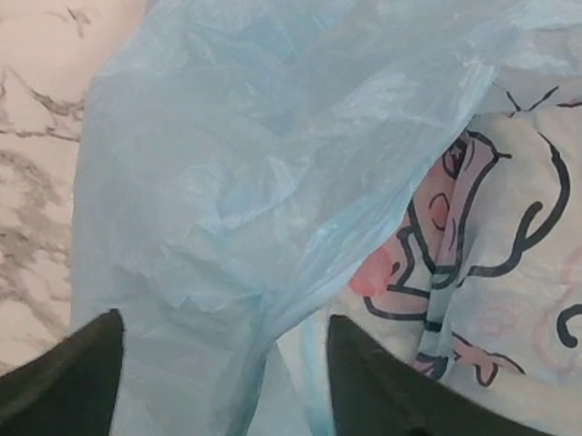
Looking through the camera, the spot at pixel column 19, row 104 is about 0.301 meters away.
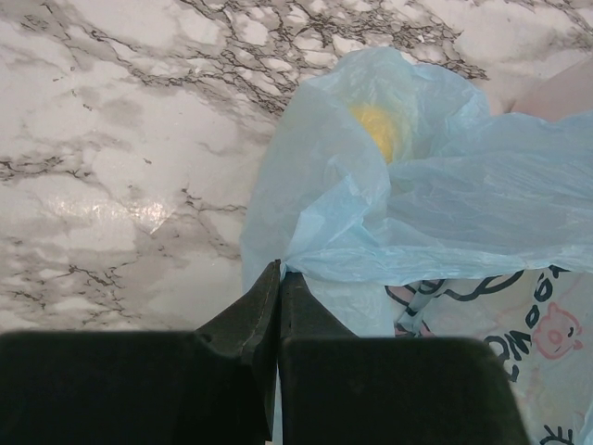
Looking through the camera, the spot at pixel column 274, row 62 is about 0.304 meters away.
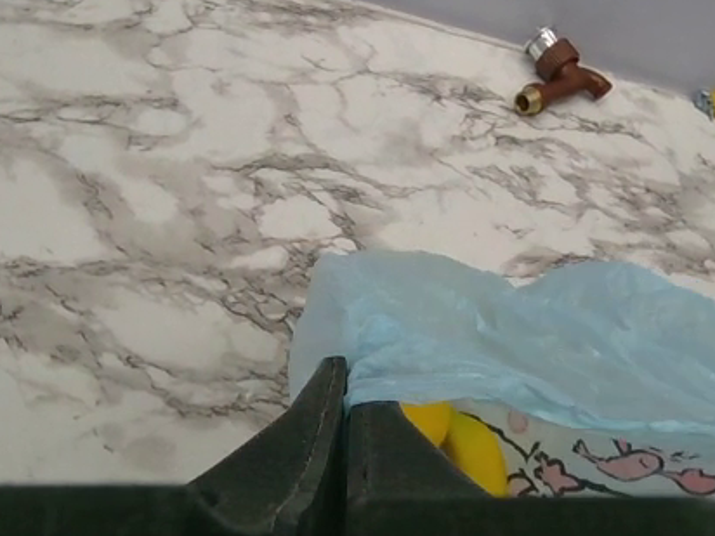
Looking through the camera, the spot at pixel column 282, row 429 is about 0.101 meters away.
